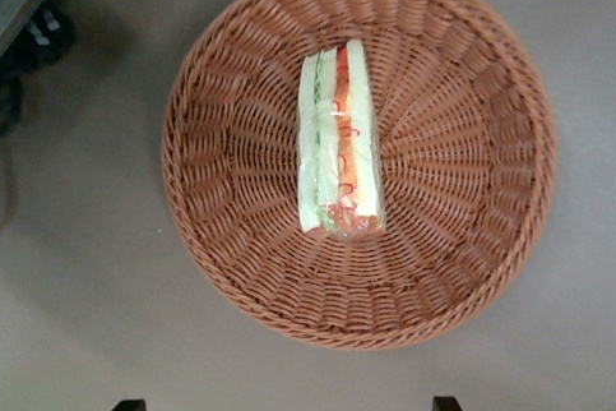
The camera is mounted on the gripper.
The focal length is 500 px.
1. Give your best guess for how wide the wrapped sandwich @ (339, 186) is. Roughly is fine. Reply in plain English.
Around 52 mm across.
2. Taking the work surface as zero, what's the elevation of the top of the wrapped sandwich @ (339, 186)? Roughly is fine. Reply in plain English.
It reaches 131 mm.
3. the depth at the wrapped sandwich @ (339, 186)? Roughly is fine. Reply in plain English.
Estimated at 305 mm.
